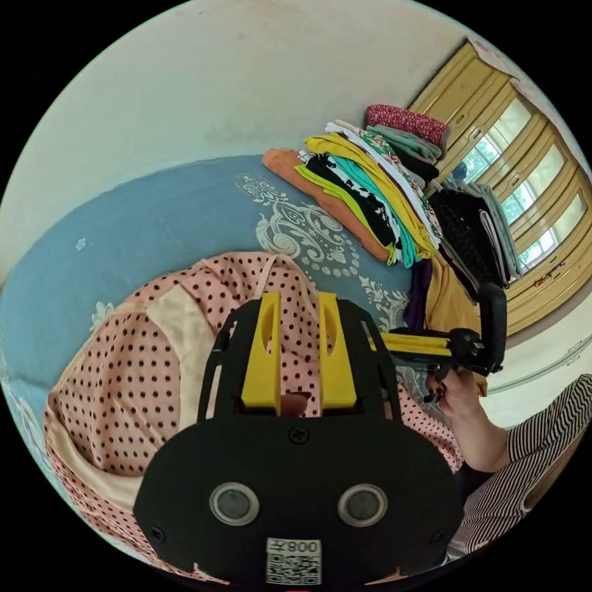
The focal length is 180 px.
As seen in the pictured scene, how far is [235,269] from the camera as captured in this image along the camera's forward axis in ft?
0.702

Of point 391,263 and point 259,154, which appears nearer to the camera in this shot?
point 391,263

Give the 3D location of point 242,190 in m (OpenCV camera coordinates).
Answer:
(-0.109, -0.217, 0.322)

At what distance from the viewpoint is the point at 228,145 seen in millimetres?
371

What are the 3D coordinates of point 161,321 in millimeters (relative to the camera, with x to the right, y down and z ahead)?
(-148, 26, 162)

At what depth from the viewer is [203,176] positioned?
29.7 centimetres

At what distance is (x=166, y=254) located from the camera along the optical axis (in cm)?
20.2

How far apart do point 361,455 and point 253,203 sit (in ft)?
1.201

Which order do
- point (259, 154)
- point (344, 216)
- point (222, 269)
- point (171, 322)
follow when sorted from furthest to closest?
point (259, 154), point (344, 216), point (222, 269), point (171, 322)

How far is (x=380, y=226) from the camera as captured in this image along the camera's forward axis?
34.1 cm

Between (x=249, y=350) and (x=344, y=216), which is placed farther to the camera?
(x=344, y=216)

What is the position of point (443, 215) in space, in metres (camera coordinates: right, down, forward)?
(0.558, -0.310, 0.500)

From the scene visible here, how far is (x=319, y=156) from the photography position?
0.340 metres

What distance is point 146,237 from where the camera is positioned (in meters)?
0.196

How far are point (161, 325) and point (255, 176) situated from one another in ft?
1.270

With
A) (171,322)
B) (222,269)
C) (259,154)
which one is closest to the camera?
(171,322)

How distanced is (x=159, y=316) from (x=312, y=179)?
39.4 cm

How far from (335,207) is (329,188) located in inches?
1.75

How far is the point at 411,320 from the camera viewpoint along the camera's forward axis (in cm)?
31.8

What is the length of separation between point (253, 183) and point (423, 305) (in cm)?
46.7

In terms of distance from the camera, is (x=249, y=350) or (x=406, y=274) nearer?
(x=249, y=350)

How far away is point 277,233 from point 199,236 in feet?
0.420

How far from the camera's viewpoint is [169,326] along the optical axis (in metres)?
0.164
